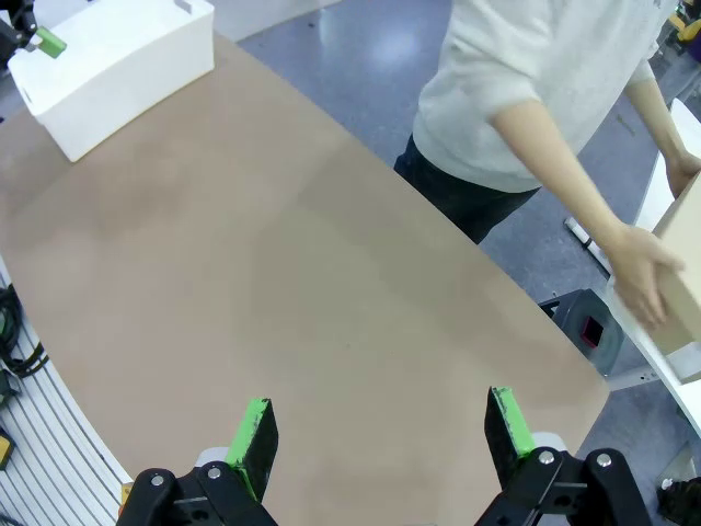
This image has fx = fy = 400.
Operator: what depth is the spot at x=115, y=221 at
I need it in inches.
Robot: Around 21.2in
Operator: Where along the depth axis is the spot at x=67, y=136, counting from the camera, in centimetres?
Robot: Around 50.7cm
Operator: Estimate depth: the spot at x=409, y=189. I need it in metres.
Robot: Around 0.574m
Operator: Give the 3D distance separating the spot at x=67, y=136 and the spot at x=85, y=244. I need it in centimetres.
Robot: Around 18.3cm
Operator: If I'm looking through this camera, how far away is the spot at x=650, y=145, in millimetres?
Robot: Around 1874mm
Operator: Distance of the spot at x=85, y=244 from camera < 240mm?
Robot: No
